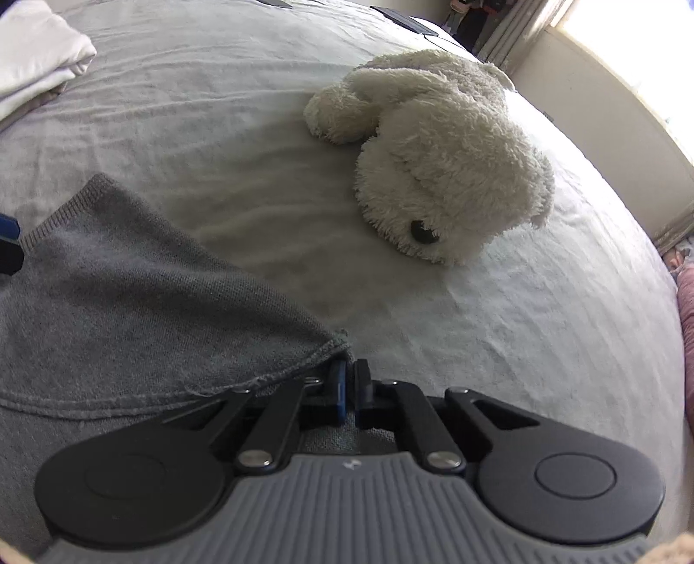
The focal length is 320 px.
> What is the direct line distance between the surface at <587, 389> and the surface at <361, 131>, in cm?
31.5 cm.
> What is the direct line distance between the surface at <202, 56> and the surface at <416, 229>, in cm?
33.8 cm.
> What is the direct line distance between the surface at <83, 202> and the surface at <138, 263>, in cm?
7.0 cm.
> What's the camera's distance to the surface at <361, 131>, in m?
0.257 m.
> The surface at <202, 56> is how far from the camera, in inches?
11.3 in.
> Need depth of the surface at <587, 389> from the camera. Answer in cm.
23.2 cm.
